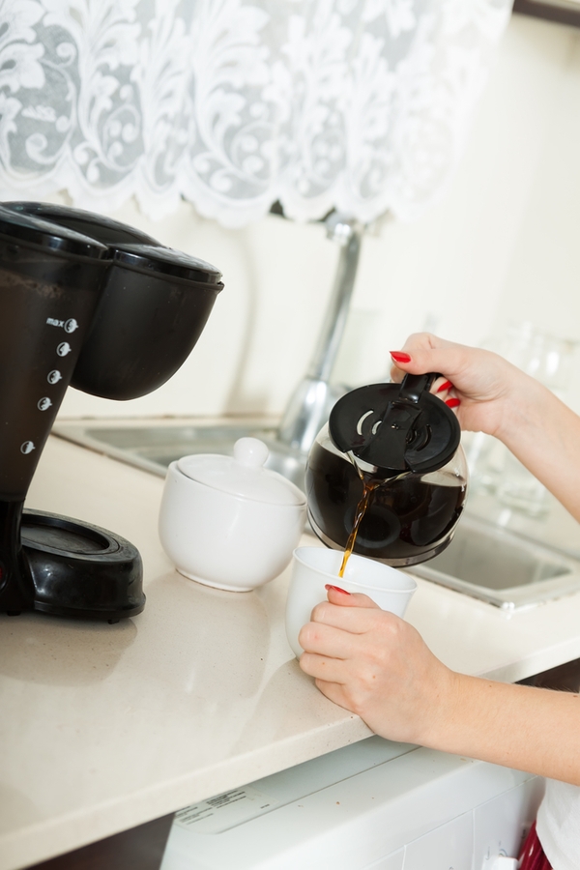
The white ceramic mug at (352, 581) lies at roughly 1.095m from the camera.
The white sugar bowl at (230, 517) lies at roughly 1.185m from the camera.
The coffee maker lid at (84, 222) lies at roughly 1.038m from the camera.
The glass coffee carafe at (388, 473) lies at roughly 1.135m from the camera.
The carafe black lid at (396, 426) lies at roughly 1.131m from the camera.
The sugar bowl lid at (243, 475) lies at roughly 1.217m from the camera.
